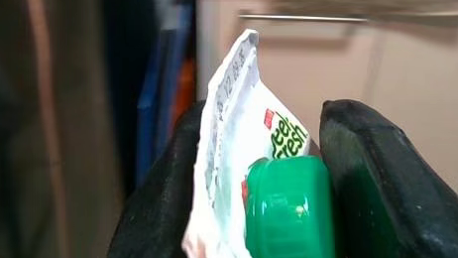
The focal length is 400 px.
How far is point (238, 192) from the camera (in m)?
0.076
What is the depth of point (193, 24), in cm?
65.0
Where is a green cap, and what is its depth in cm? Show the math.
Location: (260, 203)
Endpoints: (246, 233), (334, 233)
Size in pixels = 334 - 246 = 88 px
Real size: about 1.6 cm
Distance from the camera = focal length * real size / size in pixels = 400 * 1.6 / 88 = 7.3 cm
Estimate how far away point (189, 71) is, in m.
0.675
